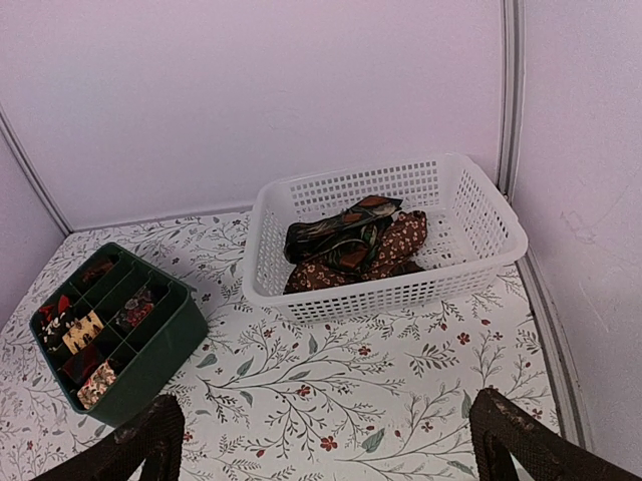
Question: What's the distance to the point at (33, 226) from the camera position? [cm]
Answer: The camera is 75.7 centimetres from the point at (33, 226).

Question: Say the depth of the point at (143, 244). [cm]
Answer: Its depth is about 69.9 centimetres.

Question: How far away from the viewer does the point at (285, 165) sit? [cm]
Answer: 66.3 centimetres or so.

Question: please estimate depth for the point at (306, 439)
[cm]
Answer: The depth is 33.9 centimetres.

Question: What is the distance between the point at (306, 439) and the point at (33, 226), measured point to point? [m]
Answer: My estimate is 0.964 metres.

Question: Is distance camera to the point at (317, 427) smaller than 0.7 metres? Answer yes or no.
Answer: Yes

